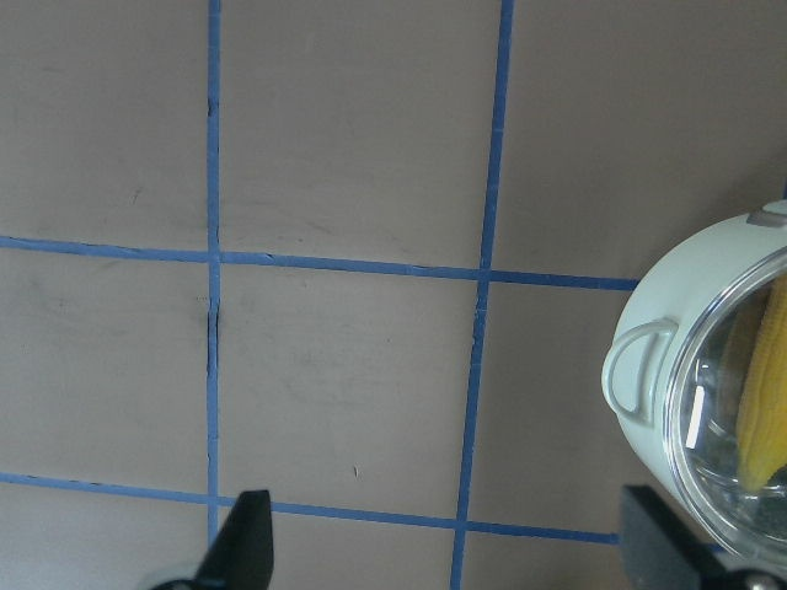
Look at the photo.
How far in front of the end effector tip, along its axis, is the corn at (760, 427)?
0.256 m
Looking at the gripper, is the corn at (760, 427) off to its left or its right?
Right
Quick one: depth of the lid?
0.440 m
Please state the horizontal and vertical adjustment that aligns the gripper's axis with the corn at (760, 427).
Right 0.259 m, down 0.067 m
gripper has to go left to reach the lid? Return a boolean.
False
